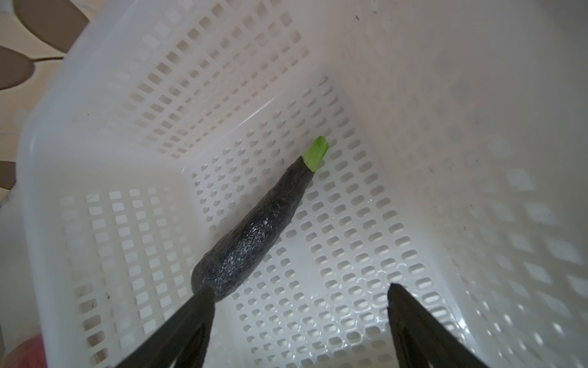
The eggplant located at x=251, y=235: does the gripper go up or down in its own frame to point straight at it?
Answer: Down.
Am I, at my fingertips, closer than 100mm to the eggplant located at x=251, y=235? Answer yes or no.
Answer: Yes.
